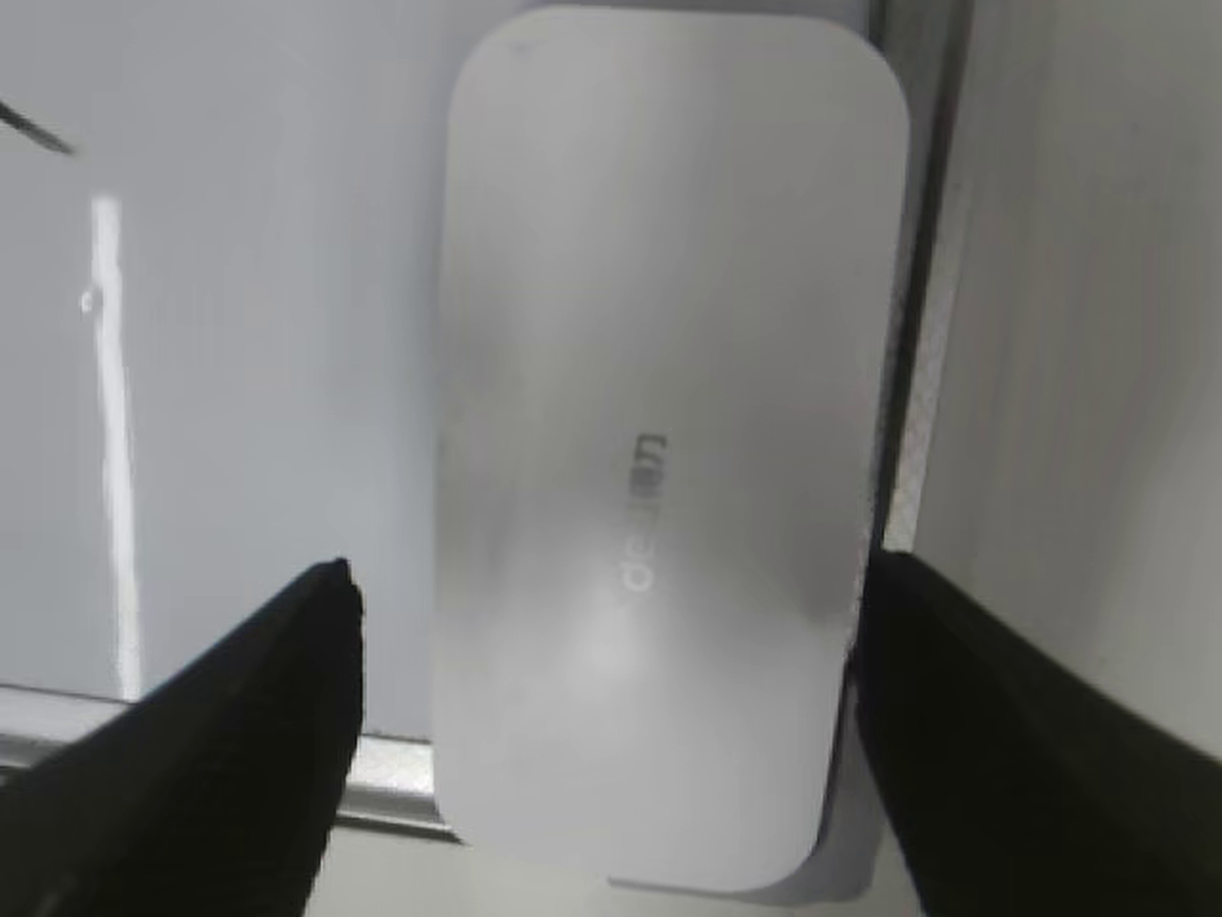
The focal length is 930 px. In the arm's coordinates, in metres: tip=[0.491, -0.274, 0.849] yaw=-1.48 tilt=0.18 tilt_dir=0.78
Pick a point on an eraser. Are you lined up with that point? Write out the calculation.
Eraser: at (671, 438)
Spot straight below the gripper: (618, 560)
Gap right in the picture ≈ 0.008 m
Gap up in the picture ≈ 0.018 m
Picture right, in the arm's axes = (cos(yaw), sin(yaw)) = (cos(-1.48), sin(-1.48)) = (0.091, -0.996)
Picture up, in the arm's axes = (-sin(yaw), cos(yaw)) = (0.996, 0.091)
Move = gap right × picture right + gap up × picture up = 0.008 × (0.091, -0.996) + 0.018 × (0.996, 0.091) = (0.019, -0.006) m
Target = tip + move = (0.491, -0.274) + (0.019, -0.006) = (0.510, -0.280) m
Distance to move = √(0.019² + (-0.006)²) = 0.01992 m
Lined up (within 0.02 m)? 0.01992 < 0.02, so yes
